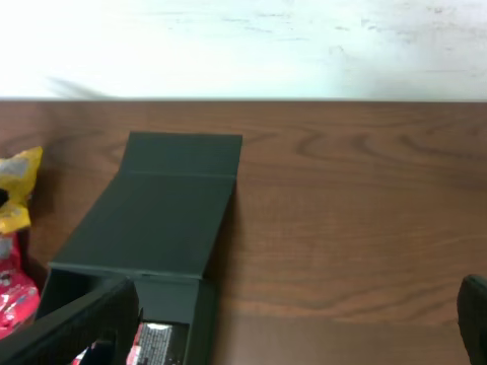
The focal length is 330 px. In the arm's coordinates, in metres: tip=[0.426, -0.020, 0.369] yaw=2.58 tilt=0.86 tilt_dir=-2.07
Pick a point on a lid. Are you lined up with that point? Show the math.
Lid: at (146, 231)
Spot straight below the gripper: (314, 325)
Offset right in the image ~ -0.224 m
Offset up in the image ~ 0.114 m
Image right, in the arm's axes = (cos(yaw), sin(yaw)) = (cos(2.58), sin(2.58)) = (-0.846, 0.533)
Image up, in the arm's axes = (-sin(yaw), cos(yaw)) = (-0.533, -0.846)
Move = offset right * image right + offset up * image up = -0.224 * (-0.846, 0.533) + 0.114 * (-0.533, -0.846) = (0.129, -0.216) m
New position = tip + move = (0.426, -0.020) + (0.129, -0.216) = (0.555, -0.236) m
Length of the move = sqrt(0.129**2 + (-0.216)**2) = 0.252 m
Lined up (within 0.02 m)? 0.252 >= 0.02, so no
